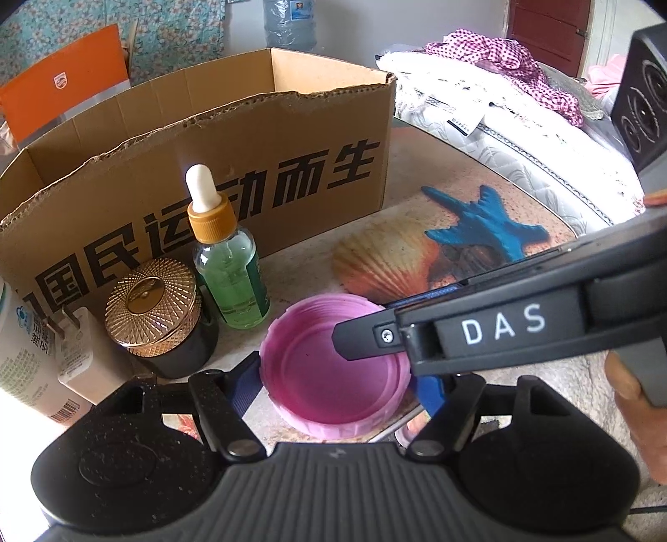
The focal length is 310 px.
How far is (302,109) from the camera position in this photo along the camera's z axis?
0.147 meters

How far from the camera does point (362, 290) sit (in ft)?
0.652

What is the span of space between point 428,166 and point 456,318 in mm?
275

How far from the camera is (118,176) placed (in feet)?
0.381

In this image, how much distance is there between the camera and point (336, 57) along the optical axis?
1.515 m

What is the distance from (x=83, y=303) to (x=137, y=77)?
1.611 metres

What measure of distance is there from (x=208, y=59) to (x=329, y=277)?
1.653m

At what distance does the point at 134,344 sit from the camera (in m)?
0.125

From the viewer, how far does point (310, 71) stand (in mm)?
238

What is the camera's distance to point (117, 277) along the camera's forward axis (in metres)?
0.153

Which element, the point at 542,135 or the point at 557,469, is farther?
the point at 542,135

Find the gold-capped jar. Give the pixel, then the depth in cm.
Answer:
(163,313), 13.5 cm

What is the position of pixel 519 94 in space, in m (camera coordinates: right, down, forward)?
(0.275, -0.282, 0.339)

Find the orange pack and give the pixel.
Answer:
[63,84]

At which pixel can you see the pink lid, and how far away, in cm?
[334,367], 14.1 cm

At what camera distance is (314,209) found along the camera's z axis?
209 millimetres

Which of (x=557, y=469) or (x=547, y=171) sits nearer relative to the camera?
(x=557, y=469)

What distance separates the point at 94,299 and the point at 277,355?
0.410ft

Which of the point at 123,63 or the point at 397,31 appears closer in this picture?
the point at 123,63

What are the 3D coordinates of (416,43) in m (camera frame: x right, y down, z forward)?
(0.566, -1.675, 1.630)

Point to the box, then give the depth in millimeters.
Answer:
[292,129], 153 millimeters
